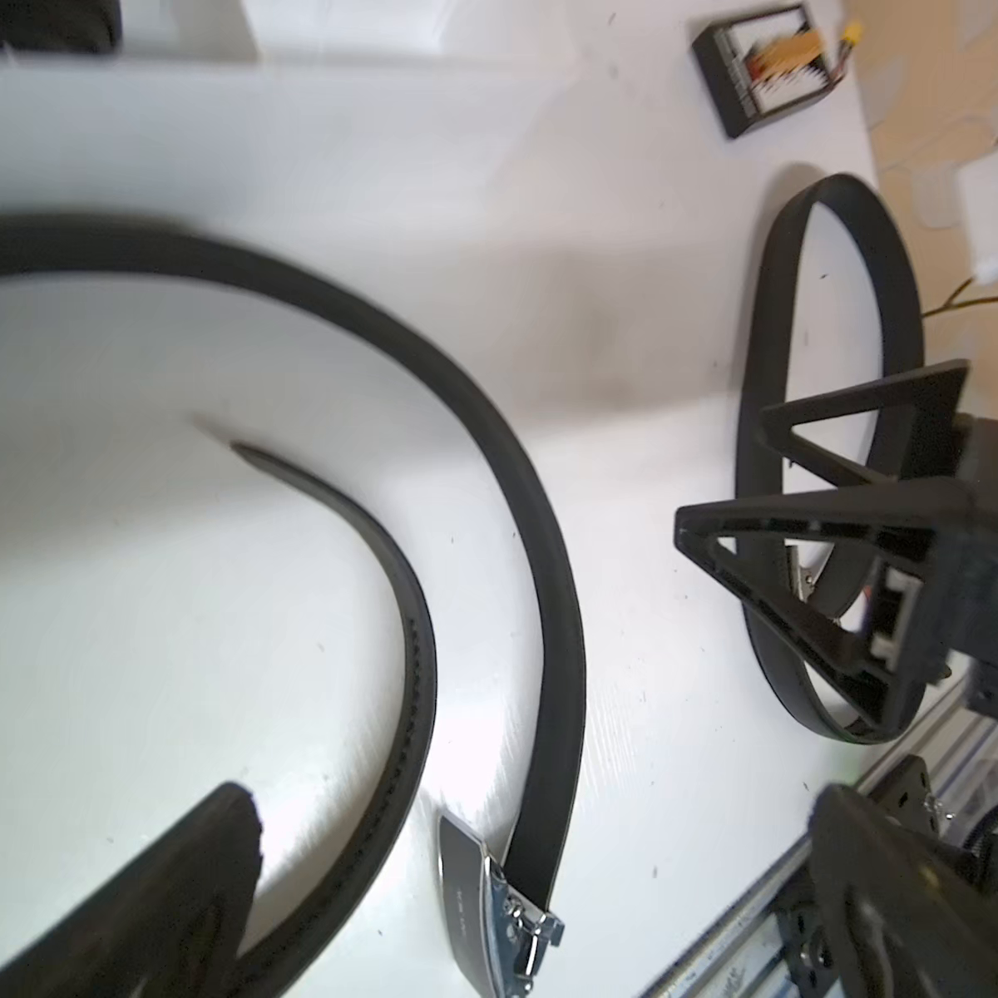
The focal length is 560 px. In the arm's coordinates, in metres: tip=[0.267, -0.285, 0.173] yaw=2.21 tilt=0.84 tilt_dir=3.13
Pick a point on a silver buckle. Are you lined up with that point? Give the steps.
Silver buckle: pixel (502, 930)
Going straight down, the gripper lands at: (317, 688)
Gap right in the image ≈ 0.075 m
Gap up in the image ≈ -0.095 m
Image right, in the arm's axes = (cos(yaw), sin(yaw)) = (cos(2.21), sin(2.21)) = (-0.597, 0.803)
Image up, in the arm's axes = (-sin(yaw), cos(yaw)) = (-0.803, -0.597)
Move = gap right · image right + gap up · image up = 0.075 · (-0.597, 0.803) + (-0.095) · (-0.803, -0.597) = (0.032, 0.117) m
Goal = tip + move = (0.267, -0.285) + (0.032, 0.117) = (0.299, -0.168) m
Distance to move = √(0.032² + 0.117²) = 0.121 m
Lined up (within 0.02 m)? 0.121 ≥ 0.02, so no
